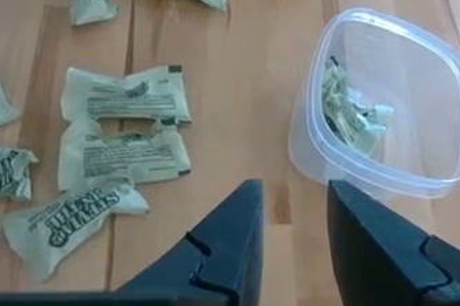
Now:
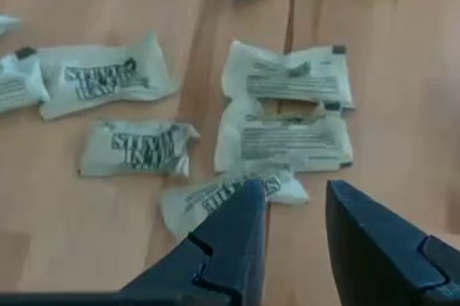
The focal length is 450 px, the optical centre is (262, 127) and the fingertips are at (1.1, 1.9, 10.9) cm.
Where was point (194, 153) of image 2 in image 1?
[36, 175]
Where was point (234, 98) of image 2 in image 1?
[73, 120]
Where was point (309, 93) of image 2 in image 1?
[148, 111]
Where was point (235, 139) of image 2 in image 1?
[77, 159]
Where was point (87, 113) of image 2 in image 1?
out of view
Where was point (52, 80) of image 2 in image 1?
out of view
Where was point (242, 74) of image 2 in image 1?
[81, 97]
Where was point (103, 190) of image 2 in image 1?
out of view
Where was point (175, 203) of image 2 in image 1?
[18, 225]
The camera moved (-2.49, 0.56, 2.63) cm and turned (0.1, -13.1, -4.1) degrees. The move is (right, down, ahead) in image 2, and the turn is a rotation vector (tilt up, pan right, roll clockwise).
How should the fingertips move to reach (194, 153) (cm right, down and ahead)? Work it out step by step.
Same point in image 1: (36, 175)
Lens distortion: small
With the camera's turn undone = (36, 175) rotated by (-0.1, 13.1, 4.1) degrees = (151, 160)
Shift in x = 151 − 194 = -43 px
Pixels from centre = 151 − 262 = -111 px
Depth = (focal length × move right − pixels from centre × move ahead) ÷ shift = (450 × (-2.49) − (-111) × 2.63) ÷ (-43) = (-1120.5 − (-291.93)) ÷ (-43) = -828.57 ÷ (-43) = 19.3 cm
Right of the camera = (x − centre x) × depth ÷ focal length = (194 − 262) × 19.3 ÷ 450 = -2.9 cm
Down from the camera = (y − centre y) × depth ÷ focal length = (153 − 127) × 19.3 ÷ 450 = 1.1 cm
From the fingertips = (right, down, depth) − fingertips = (-2.9, 1.1, 19.3) − (1.1, 1.9, 10.9) = (-4.0, -0.8, 8.4) cm
Would the fingertips close on that exact spot? no
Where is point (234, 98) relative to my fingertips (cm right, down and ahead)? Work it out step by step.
Same point in image 1: (73, 120)
Lens distortion: small
With the camera's turn undone = (73, 120) rotated by (-0.1, 13.1, 4.1) degrees = (186, 112)
Shift in x = 186 − 234 = -48 px
Pixels from centre = 186 − 262 = -76 px
Depth = (focal length × move right − pixels from centre × move ahead) ÷ shift = (450 × (-2.49) − (-76) × 2.63) ÷ (-48) = (-1120.5 − (-199.88)) ÷ (-48) = -920.62 ÷ (-48) = 19.2 cm
Right of the camera = (x − centre x) × depth ÷ focal length = (234 − 262) × 19.2 ÷ 450 = -1.2 cm
Down from the camera = (y − centre y) × depth ÷ focal length = (98 − 127) × 19.2 ÷ 450 = -1.2 cm
From the fingertips = (right, down, depth) − fingertips = (-1.2, -1.2, 19.2) − (1.1, 1.9, 10.9) = (-2.3, -3.1, 8.3) cm
Would the fingertips close on that exact spot? no
